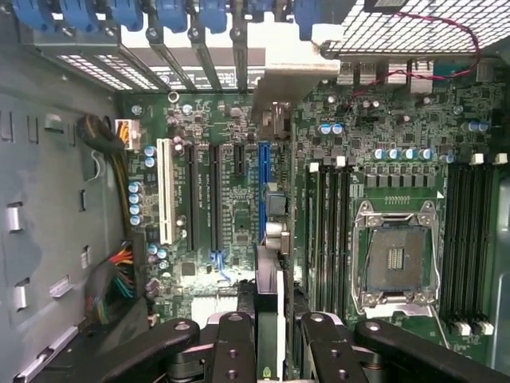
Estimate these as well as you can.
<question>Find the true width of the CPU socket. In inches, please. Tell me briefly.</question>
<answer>The width of the CPU socket is 2.9 inches.</answer>
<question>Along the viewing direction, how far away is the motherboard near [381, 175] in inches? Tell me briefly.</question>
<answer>Along the camera's viewing axis, the motherboard near [381, 175] is 10.3 inches out.</answer>
